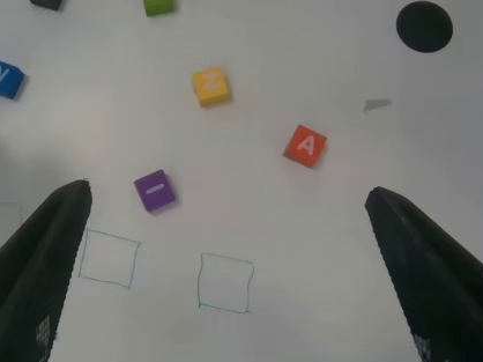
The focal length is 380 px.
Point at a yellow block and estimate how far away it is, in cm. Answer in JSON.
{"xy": [209, 85], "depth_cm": 36.2}
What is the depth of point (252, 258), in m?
0.354
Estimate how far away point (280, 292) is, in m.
0.350
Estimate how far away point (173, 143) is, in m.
0.370
